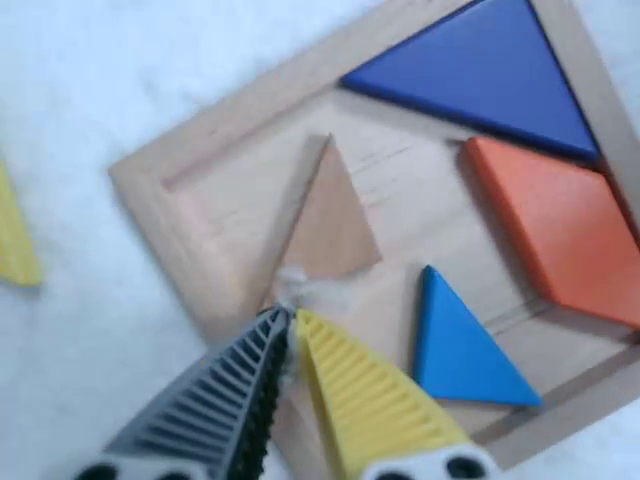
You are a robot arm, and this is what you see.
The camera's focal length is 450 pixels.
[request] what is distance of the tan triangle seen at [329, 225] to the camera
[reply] 119 millimetres.
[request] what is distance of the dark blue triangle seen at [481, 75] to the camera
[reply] 110 millimetres.
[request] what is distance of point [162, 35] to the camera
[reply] 118 millimetres.
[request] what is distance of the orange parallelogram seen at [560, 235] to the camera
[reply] 114 millimetres.
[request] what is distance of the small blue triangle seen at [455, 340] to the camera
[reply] 120 millimetres.
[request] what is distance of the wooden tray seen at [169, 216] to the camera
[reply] 115 millimetres.
